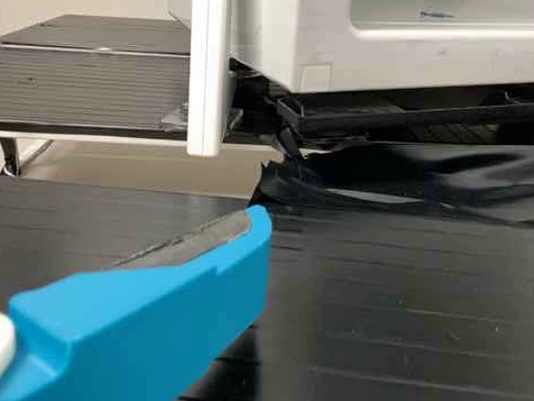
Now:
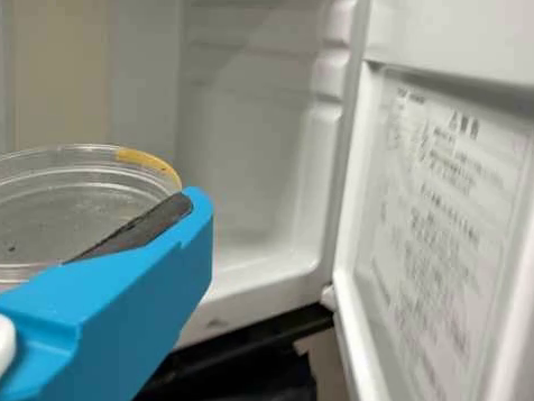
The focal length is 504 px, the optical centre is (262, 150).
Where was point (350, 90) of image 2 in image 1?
out of view
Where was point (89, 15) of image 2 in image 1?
out of view
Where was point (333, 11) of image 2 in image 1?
out of view
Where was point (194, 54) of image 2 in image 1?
out of view
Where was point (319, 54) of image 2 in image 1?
out of view
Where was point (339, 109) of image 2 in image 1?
out of view
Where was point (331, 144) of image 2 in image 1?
out of view
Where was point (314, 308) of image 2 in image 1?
out of view
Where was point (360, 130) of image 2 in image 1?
out of view
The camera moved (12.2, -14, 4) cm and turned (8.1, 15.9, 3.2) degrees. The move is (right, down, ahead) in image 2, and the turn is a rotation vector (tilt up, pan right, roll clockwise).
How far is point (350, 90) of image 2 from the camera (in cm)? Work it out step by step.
In image 1: out of view, so can't triangulate
Depth by eye ≈ 39.3 cm
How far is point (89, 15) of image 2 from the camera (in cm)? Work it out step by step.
In image 1: out of view, so can't triangulate
Depth by eye ≈ 51.6 cm
